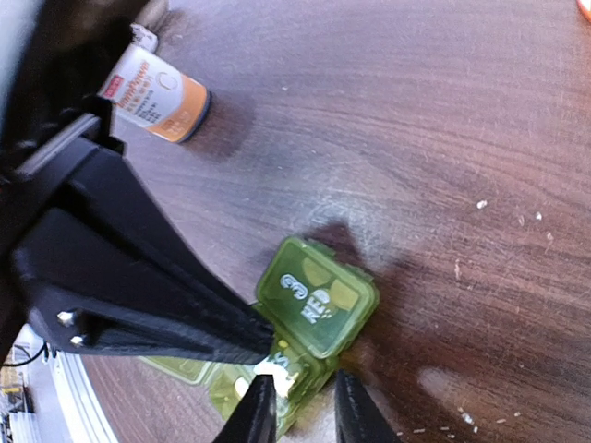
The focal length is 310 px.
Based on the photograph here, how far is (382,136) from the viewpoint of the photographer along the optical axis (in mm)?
131

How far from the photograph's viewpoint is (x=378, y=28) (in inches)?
5.84

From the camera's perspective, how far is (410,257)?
0.110 metres

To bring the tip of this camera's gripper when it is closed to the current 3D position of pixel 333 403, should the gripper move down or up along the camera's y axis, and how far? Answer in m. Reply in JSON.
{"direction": "down", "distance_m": 0.020}

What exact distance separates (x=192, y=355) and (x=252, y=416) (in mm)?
38

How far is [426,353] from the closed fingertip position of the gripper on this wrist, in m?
0.043

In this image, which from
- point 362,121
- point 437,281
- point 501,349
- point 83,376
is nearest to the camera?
point 501,349

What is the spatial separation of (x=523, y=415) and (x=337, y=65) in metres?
0.180

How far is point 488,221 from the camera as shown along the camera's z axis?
96mm

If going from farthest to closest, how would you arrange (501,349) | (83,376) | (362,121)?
(83,376) → (362,121) → (501,349)

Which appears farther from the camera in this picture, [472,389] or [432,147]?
[432,147]

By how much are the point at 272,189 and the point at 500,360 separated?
0.128 m

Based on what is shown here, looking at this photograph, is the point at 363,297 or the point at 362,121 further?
the point at 362,121

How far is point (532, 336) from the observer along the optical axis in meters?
0.077

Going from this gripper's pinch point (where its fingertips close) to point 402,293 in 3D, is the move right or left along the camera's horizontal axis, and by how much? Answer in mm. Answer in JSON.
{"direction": "right", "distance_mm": 36}

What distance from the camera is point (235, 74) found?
217 mm

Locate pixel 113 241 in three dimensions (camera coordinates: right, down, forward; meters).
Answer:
(-0.050, 0.006, 0.073)

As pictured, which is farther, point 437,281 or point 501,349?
point 437,281

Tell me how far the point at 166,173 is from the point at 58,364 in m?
0.363

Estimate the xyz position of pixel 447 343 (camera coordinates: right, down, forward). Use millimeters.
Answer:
(50, 43, 93)

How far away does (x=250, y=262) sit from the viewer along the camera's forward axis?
0.156 metres

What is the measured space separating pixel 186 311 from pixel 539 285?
109 mm

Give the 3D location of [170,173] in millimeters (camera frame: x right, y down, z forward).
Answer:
(-103, -36, 233)

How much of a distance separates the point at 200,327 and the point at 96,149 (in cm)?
6.0

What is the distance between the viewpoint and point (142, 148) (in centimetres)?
28.9

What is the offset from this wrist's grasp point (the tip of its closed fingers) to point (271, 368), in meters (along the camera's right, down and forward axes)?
(-0.012, -0.002, 0.010)

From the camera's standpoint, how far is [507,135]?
9.8 cm
